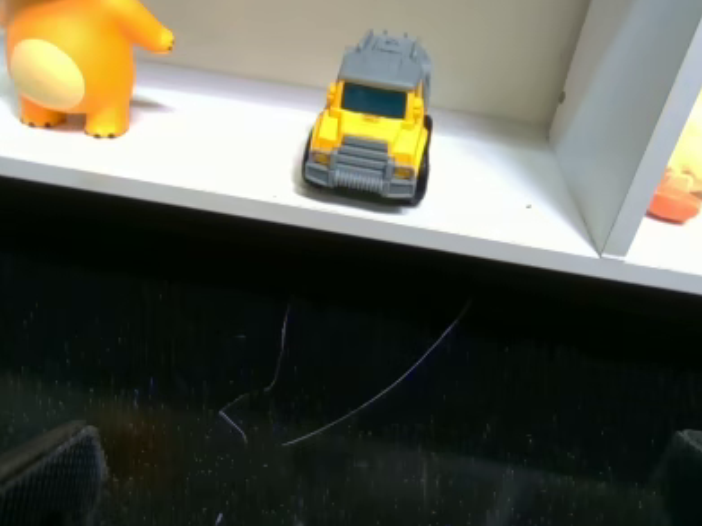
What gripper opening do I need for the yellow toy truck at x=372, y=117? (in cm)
5.3 cm.

